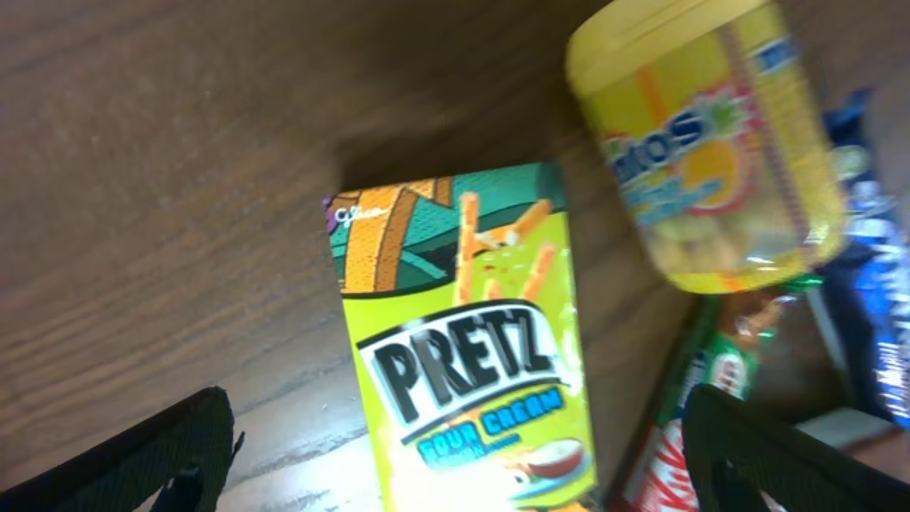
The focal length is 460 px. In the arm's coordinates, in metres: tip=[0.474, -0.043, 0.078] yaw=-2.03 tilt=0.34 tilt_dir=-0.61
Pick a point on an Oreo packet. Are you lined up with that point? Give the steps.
Oreo packet: pixel (868, 278)
Where the gripper would land: (442, 342)
Error right in the picture ≈ 0.157 m
Error up in the picture ≈ 0.019 m
Picture right, in the arm's axes = (cos(yaw), sin(yaw)) = (cos(-2.03), sin(-2.03)) = (-0.443, -0.896)
Picture up, in the arm's axes = (-sin(yaw), cos(yaw)) = (0.896, -0.443)
Move = error right · picture right + error up · picture up = 0.157 · (-0.443, -0.896) + 0.019 · (0.896, -0.443) = (-0.053, -0.149) m
Target = tip + move = (0.474, -0.043) + (-0.053, -0.149) = (0.421, -0.192) m
Length of the move = √((-0.053)² + (-0.149)²) = 0.158 m
Lined up (within 0.02 m)? 0.158 ≥ 0.02, so no
